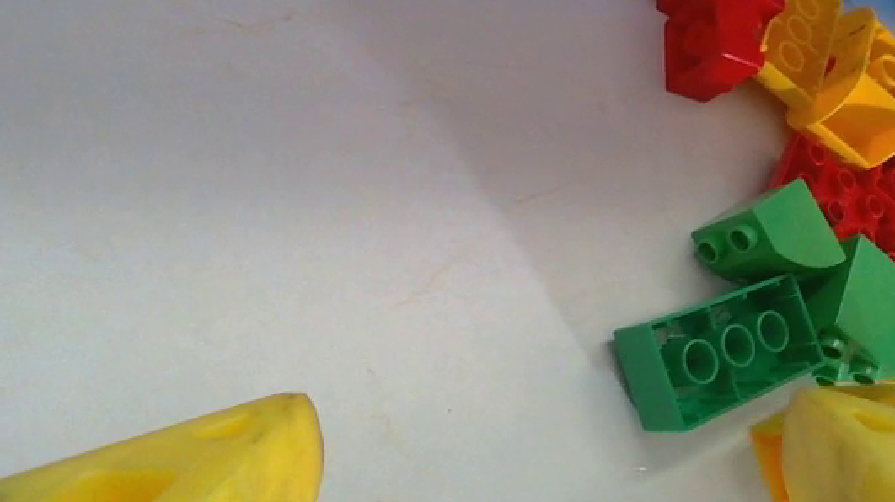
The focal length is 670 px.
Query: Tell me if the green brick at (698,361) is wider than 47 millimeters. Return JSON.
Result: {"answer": false}
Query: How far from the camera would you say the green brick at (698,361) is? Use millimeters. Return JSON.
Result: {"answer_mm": 199}
